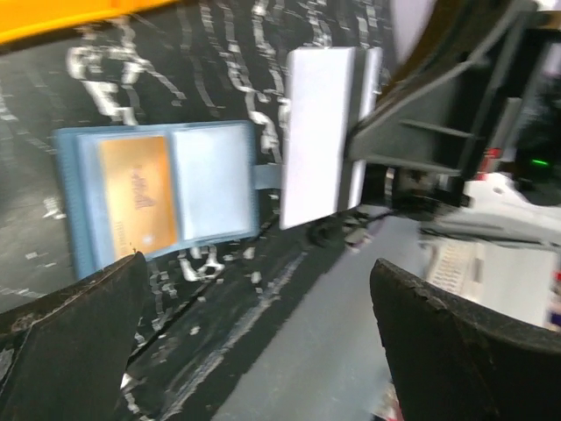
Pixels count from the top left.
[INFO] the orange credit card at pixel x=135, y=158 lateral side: left
